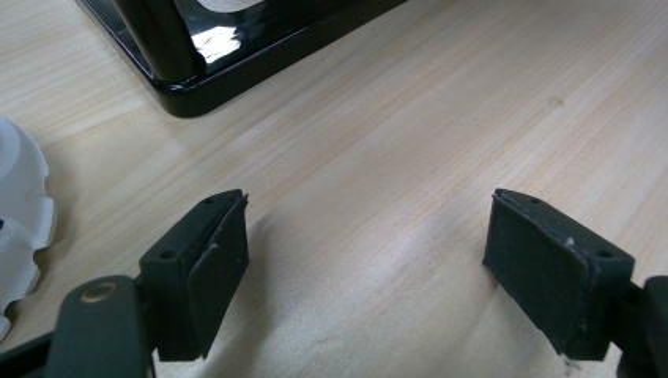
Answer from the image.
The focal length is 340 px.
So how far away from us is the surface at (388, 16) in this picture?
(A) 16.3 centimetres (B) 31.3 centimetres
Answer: (A) 16.3 centimetres
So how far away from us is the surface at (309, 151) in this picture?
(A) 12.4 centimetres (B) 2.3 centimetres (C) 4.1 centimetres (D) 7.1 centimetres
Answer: (A) 12.4 centimetres
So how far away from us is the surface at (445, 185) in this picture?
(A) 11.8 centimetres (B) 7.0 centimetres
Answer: (A) 11.8 centimetres
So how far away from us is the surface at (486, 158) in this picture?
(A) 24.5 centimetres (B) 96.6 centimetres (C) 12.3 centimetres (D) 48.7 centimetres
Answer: (C) 12.3 centimetres
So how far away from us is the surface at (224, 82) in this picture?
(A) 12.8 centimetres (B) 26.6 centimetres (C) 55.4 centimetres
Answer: (A) 12.8 centimetres
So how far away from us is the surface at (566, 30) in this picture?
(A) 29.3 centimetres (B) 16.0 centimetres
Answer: (B) 16.0 centimetres
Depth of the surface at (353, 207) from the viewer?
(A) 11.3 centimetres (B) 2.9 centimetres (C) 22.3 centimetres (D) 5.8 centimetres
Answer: (A) 11.3 centimetres
